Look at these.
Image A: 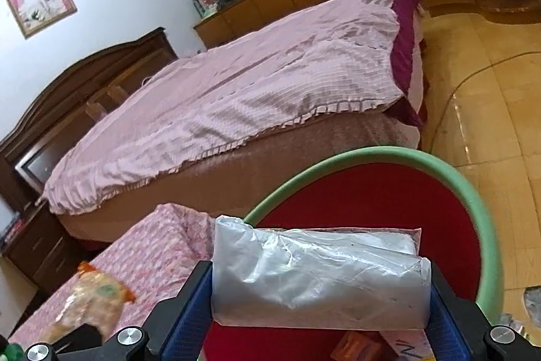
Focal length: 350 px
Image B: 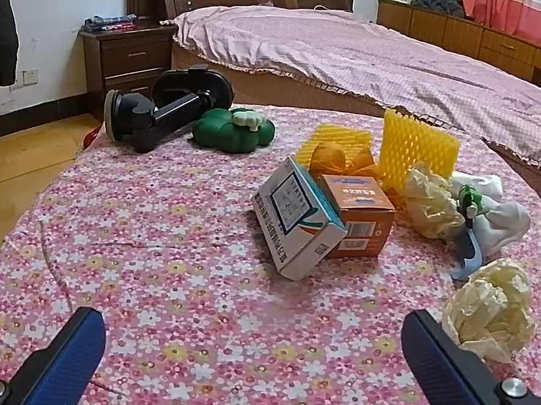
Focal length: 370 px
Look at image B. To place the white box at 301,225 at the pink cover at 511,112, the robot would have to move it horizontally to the right in the image.
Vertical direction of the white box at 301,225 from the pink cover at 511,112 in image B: down
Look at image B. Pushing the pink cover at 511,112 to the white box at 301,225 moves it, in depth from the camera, closer
